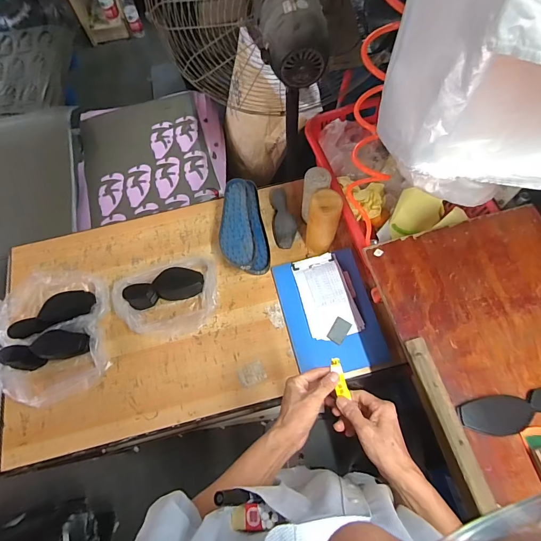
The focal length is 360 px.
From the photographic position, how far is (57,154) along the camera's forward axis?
1.551 metres

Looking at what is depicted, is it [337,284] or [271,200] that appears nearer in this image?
[337,284]

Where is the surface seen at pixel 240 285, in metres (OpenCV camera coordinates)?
(-0.084, 0.042, 0.986)

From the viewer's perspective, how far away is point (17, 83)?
6.829ft

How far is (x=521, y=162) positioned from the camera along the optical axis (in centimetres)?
42.6

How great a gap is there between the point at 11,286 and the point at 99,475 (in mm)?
903

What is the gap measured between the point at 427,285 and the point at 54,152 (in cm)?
161.0

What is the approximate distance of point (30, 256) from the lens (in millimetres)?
1051

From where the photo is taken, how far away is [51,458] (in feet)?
2.784

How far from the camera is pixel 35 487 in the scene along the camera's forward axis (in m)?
1.476

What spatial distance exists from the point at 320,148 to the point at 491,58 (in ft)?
2.133

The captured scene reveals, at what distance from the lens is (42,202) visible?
1479 mm

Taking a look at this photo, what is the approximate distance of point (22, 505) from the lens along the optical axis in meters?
1.454

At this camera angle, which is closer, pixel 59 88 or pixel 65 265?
pixel 65 265

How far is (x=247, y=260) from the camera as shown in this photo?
937 mm

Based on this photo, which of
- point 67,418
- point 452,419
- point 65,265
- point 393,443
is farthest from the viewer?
point 65,265

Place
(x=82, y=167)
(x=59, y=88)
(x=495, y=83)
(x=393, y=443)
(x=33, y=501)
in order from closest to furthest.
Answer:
(x=495, y=83), (x=393, y=443), (x=33, y=501), (x=82, y=167), (x=59, y=88)

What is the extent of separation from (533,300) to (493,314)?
9.4 centimetres

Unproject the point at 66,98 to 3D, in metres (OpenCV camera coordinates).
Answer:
(-1.215, -1.022, 2.113)

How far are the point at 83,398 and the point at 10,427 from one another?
19.3 centimetres

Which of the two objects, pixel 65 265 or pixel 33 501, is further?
pixel 33 501

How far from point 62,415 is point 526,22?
1079 mm

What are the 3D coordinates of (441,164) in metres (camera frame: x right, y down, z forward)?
(0.208, -0.129, 0.432)
